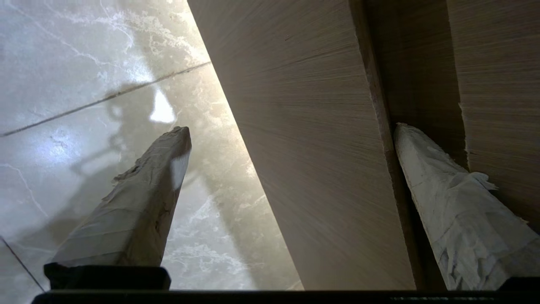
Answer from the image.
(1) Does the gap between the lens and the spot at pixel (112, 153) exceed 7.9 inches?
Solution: yes
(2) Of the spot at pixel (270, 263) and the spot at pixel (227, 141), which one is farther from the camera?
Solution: spot at pixel (270, 263)
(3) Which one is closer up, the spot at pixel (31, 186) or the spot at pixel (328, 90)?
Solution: spot at pixel (328, 90)
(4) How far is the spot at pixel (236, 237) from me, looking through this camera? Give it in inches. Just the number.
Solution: 21.2
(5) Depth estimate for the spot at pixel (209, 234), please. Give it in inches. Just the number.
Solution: 20.4
